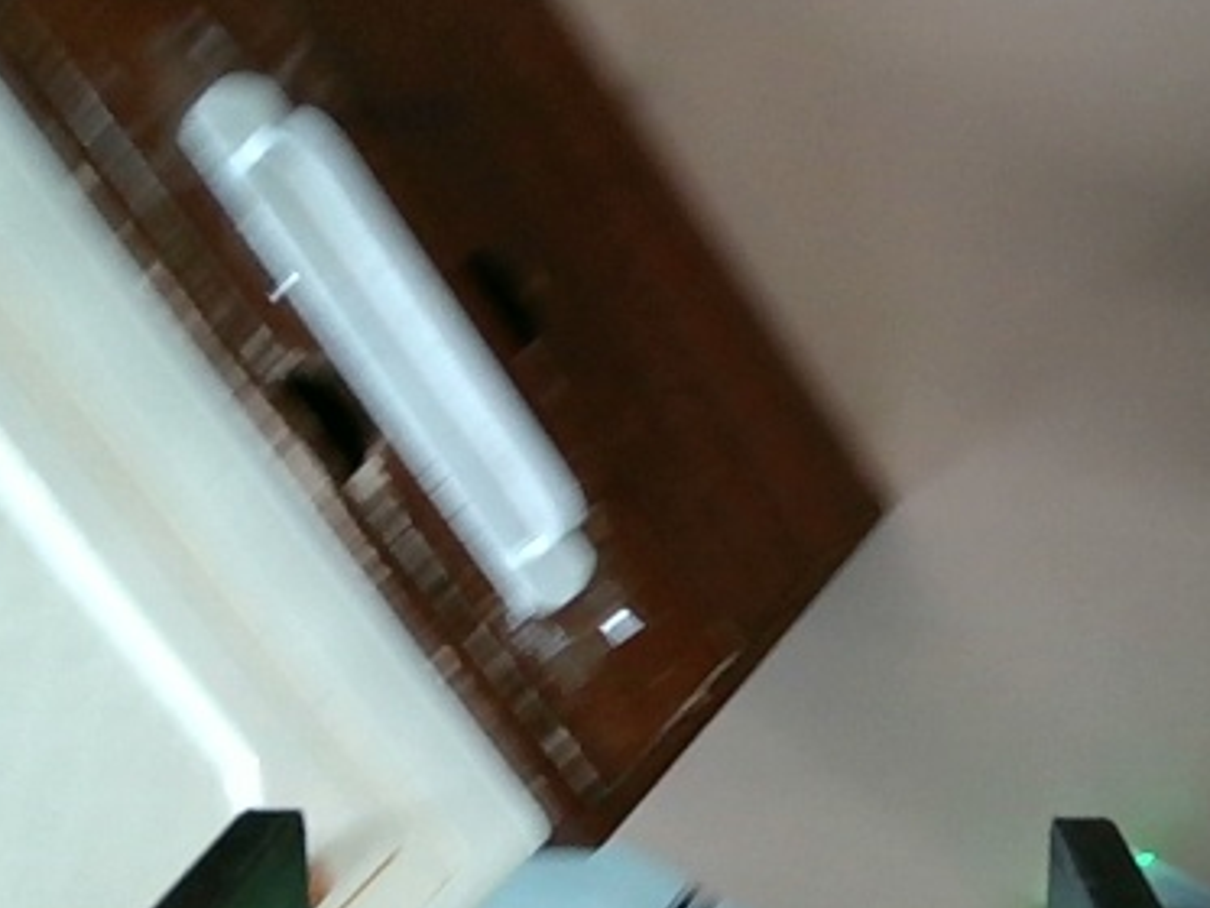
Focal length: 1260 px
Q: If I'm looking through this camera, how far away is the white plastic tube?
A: 412 mm
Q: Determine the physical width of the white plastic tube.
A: 43 mm
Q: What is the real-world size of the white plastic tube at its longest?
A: 212 mm
